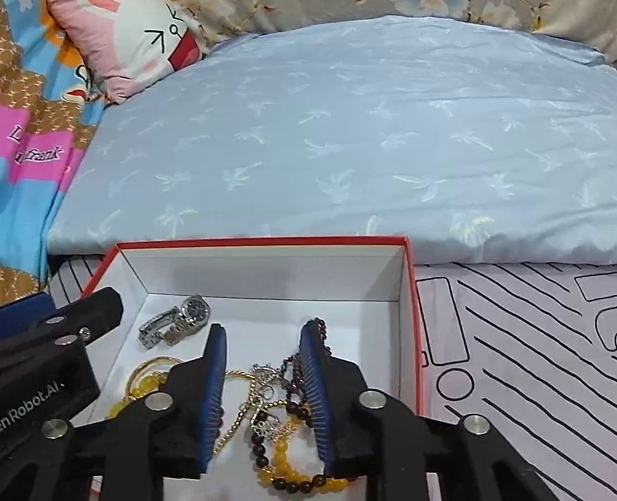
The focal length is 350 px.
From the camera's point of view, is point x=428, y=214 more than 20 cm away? Yes
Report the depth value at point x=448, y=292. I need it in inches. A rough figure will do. 10
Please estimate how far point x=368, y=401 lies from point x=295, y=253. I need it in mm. 167
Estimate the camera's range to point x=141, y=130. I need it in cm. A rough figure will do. 50
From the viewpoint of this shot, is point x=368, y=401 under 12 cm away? Yes
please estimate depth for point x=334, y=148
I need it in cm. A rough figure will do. 37
